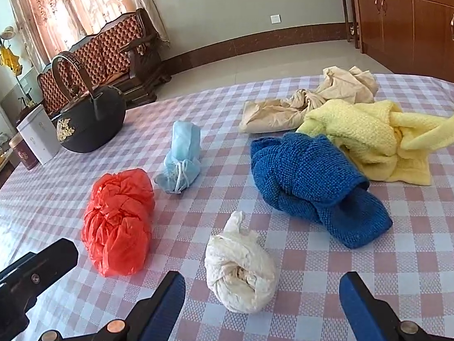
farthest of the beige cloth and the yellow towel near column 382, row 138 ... The beige cloth.
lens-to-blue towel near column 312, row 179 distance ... 15 cm.
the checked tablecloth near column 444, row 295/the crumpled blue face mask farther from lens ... The crumpled blue face mask.
